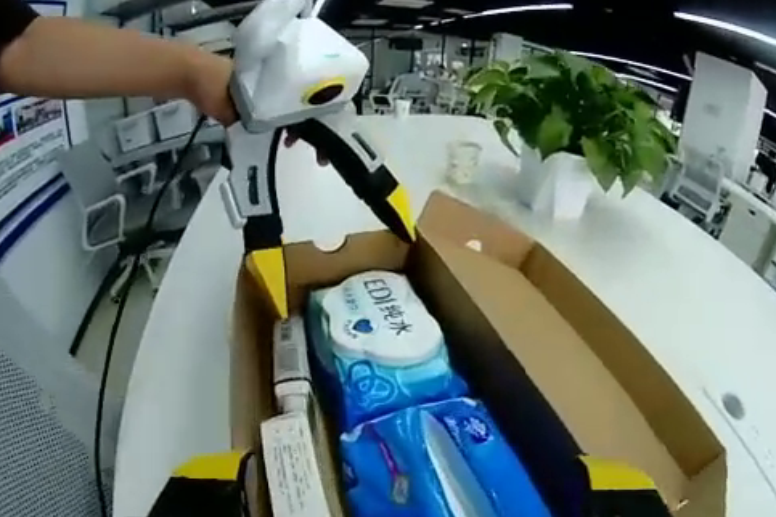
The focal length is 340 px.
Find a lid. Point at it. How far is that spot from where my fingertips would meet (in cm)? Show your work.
Where the fingertips would meet: pixel (441, 438), depth ≈ 12.8 cm
Lid: pixel (376, 320), depth ≈ 23.5 cm
Forward = object depth - fingertip depth = 23.5 - 12.8 = 10.7 cm
Right of the fingertips ≈ -3.6 cm
Down from the fingertips ≈ -4.1 cm
Distance = sqrt(forward^2 + right^2 + down^2) = sqrt(10.7^2 + (-3.6)^2 + (-4.1)^2) = 12.0 cm
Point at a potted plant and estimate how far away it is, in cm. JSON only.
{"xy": [592, 132], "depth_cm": 41.8}
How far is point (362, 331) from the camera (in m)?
0.225
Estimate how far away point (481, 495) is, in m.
0.147
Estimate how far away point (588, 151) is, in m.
0.406
